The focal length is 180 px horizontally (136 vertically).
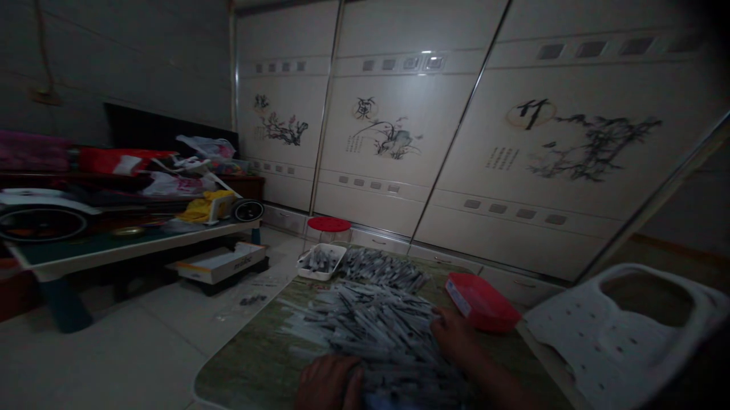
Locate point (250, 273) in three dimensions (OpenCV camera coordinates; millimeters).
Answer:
(-757, 546, 1183)

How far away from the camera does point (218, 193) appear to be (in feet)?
3.795

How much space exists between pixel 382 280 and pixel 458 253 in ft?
3.317

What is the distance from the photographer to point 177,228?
3.449 ft

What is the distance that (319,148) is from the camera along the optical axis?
1.550m

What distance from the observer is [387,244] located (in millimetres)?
1474

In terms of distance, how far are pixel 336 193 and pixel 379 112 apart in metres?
0.870

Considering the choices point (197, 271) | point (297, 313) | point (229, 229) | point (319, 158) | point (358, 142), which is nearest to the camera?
point (297, 313)

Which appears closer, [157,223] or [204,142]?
[157,223]

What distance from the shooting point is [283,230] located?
189.5cm

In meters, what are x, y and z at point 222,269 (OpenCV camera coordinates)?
(-0.802, 0.437, 1.015)

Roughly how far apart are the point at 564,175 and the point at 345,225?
1.404 meters

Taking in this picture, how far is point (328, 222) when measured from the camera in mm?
1437

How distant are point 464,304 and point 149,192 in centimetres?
170.4

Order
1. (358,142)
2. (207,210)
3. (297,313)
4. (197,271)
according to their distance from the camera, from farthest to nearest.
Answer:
(358,142) → (207,210) → (197,271) → (297,313)

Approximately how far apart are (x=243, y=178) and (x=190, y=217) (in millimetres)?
803

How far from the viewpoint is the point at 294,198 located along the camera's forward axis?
185.1 centimetres

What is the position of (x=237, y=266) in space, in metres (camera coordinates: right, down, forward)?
(-0.765, 0.441, 1.078)

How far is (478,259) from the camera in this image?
136.2cm

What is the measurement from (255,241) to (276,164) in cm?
98.1

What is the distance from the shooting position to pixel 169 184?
1.165 metres

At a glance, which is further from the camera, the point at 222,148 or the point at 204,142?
the point at 222,148

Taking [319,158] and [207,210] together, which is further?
[319,158]
